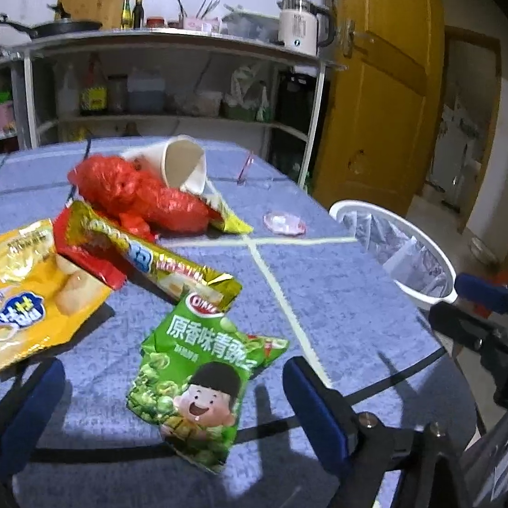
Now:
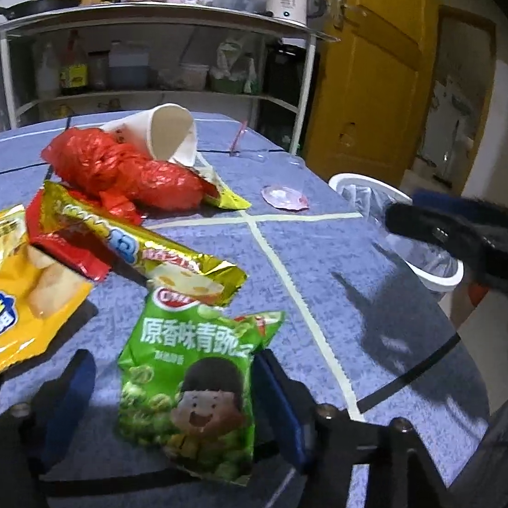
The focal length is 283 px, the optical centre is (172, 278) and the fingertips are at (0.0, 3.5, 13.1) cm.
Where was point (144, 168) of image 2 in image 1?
[158, 194]
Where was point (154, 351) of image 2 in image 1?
[175, 344]
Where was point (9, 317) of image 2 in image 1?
[38, 313]
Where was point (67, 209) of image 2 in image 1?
[93, 225]
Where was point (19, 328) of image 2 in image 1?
[46, 322]
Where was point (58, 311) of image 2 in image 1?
[81, 310]
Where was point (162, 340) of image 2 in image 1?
[184, 337]
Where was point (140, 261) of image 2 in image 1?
[154, 271]
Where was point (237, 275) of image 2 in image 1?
[235, 285]
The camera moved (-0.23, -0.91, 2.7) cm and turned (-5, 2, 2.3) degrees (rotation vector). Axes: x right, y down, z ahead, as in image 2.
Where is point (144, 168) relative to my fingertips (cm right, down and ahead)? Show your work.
Same point in image 1: (158, 194)
Lens distortion: small
Without the rotation = (158, 194) rotated by (5, -2, -2.3) degrees = (144, 167)
Disparity in y = 167 - 168 = -1 px, too small to triangulate
Estimated depth: about 18.2 cm
Right of the camera: about -2.0 cm
Down from the camera: about -7.6 cm
From the fingertips = (right, down, depth) - fingertips = (-2.0, -7.6, 18.2) - (0.0, 3.5, 13.1) = (-2.0, -11.1, 5.1) cm
Between the fingers? no
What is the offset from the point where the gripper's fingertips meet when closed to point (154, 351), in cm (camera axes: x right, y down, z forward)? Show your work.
Same point in image 1: (175, 344)
Lens distortion: small
Without the rotation = (175, 344) rotated by (5, -2, -2.3) degrees = (167, 318)
Disparity in y = 318 - 351 = -33 px
Pixels from centre = 318 - 278 = 40 px
Depth = (focal length * move down - pixels from centre * move ahead) / disparity = (283 * (-0.91) - 40 * 2.7) / (-33) = (-257.53 - 108) / (-33) = -365.53 / (-33) = 11.1 cm
Right of the camera = (x - centre x) * depth / focal length = (154 - 172) * 11.1 / 283 = -0.7 cm
Down from the camera = (y - centre y) * depth / focal length = (351 - 278) * 11.1 / 283 = 2.9 cm
From the fingertips = (right, down, depth) - fingertips = (-0.7, 2.9, 11.1) - (0.0, 3.5, 13.1) = (-0.7, -0.6, -2.0) cm
Between the fingers? maybe
